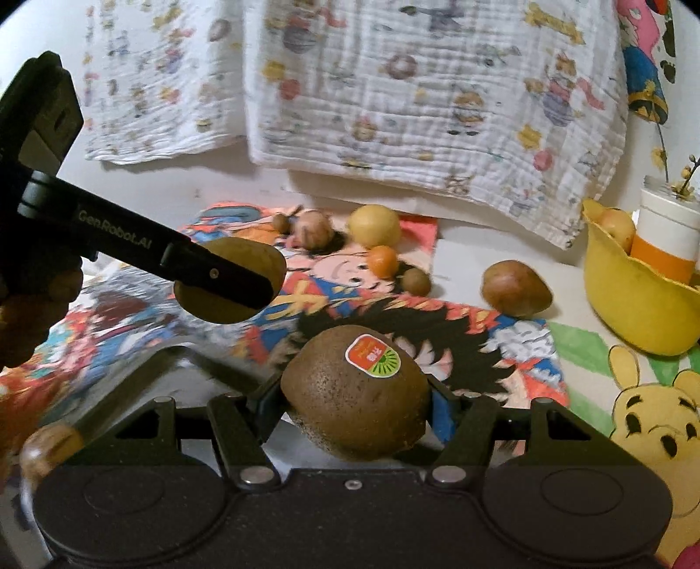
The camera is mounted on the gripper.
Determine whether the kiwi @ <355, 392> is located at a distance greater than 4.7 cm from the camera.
Yes
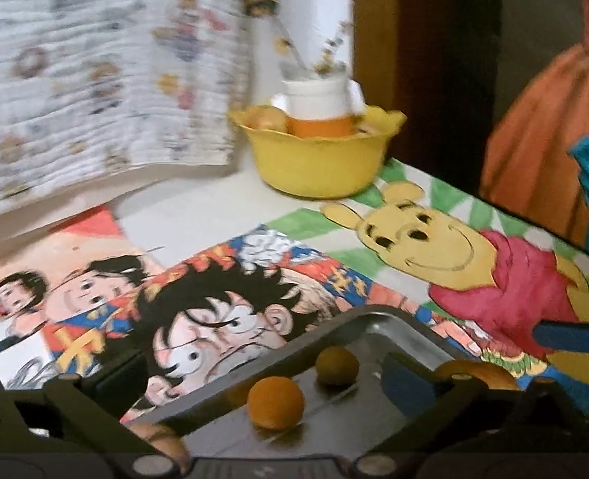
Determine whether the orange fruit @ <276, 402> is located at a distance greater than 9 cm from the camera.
Yes
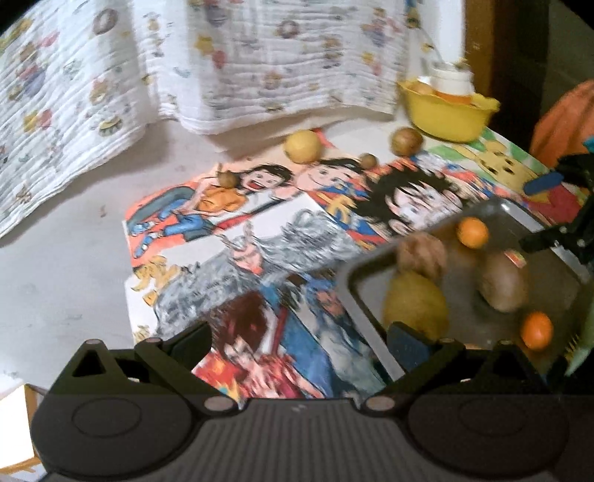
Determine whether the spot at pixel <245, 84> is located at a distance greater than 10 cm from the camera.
Yes
